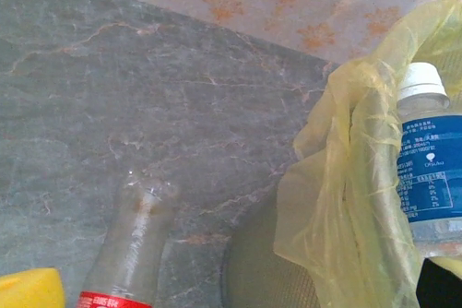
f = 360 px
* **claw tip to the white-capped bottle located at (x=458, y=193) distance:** 10.9 cm
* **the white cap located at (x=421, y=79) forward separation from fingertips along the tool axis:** 11.9 cm
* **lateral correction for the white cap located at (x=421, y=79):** right
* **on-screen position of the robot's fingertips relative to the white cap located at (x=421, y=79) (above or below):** below
